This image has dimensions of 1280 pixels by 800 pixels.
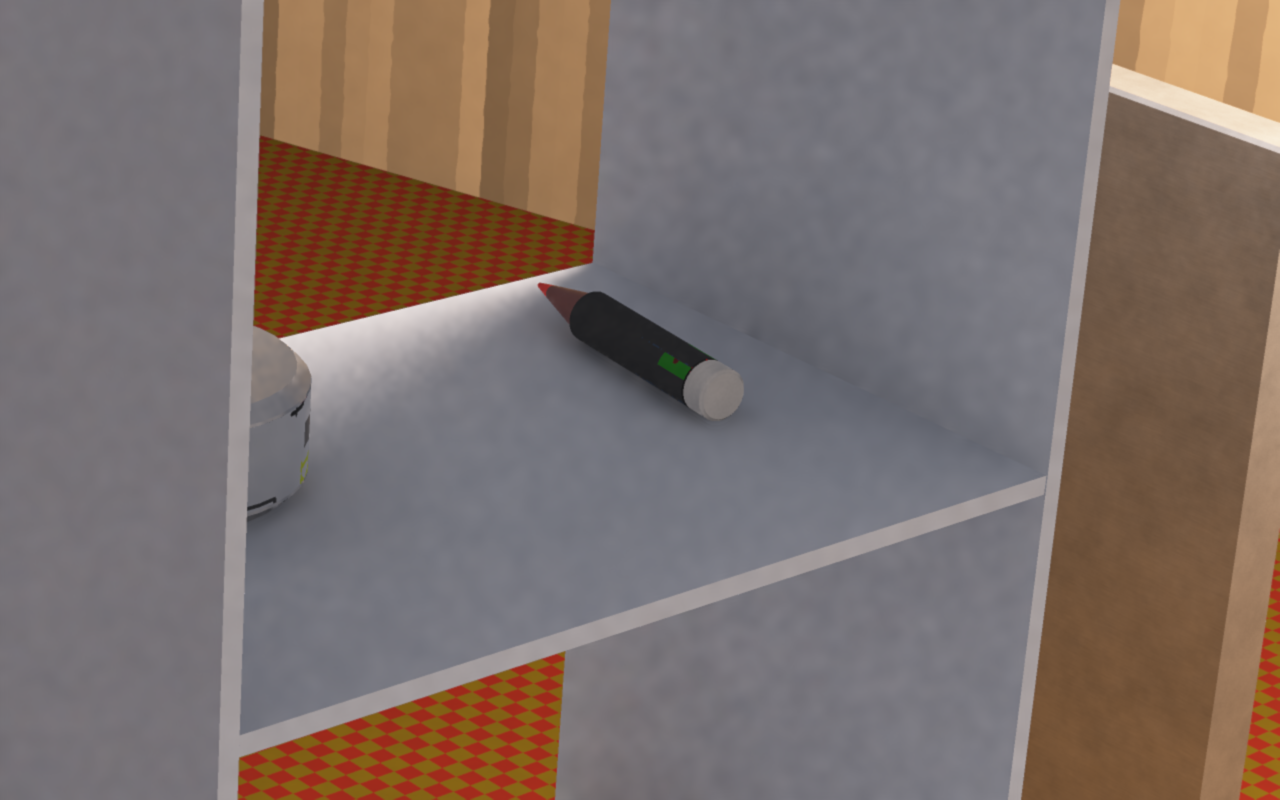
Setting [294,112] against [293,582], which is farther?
[294,112]

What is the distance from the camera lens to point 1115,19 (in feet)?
3.401

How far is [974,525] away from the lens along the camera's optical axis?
1114 millimetres

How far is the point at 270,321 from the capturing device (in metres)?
4.551

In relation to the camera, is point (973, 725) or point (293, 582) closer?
point (293, 582)

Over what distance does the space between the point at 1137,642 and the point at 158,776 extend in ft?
8.279

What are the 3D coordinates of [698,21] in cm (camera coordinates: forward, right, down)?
(116.0, 1.8, -11.7)

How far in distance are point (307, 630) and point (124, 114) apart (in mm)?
156

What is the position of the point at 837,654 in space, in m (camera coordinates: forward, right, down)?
(1.172, 0.062, 0.080)

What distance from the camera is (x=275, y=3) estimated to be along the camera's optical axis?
510.6 cm

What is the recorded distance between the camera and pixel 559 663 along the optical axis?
147.81 inches

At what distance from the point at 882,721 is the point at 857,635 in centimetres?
2.8

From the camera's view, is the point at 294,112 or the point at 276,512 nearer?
the point at 276,512

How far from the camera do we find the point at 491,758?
3.559 m

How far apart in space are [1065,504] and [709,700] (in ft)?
7.270

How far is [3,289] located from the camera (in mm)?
933

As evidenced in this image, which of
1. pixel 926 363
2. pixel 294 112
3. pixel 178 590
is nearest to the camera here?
pixel 178 590

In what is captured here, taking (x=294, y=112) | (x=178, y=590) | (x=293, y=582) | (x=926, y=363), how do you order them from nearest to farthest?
(x=178, y=590), (x=293, y=582), (x=926, y=363), (x=294, y=112)

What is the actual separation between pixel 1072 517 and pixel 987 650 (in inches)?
90.76

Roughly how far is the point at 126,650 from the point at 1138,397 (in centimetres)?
246.0

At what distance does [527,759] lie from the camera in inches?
140.25

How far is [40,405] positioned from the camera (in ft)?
3.054

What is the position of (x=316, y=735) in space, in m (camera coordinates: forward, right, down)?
(3.577, -0.310, 0.321)
